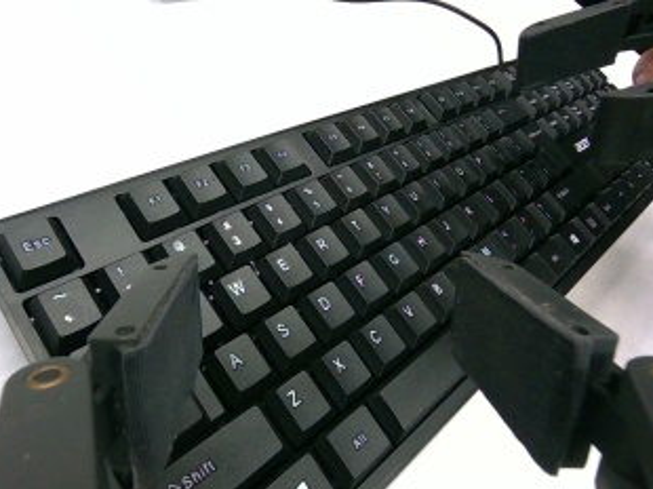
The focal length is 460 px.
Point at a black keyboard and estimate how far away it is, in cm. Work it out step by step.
Position in the image: (325, 216)
Opposite edges: (302, 124), (406, 461)
Size in the image = sqrt((406 - 302)^2 + (461 - 124)^2) = 353 px
True size ≈ 13.6 cm
Distance = focal length * true size / size in the image = 460 * 13.6 / 353 = 17.7 cm
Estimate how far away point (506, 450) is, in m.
0.174
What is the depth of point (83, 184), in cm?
17.0
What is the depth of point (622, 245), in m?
0.275
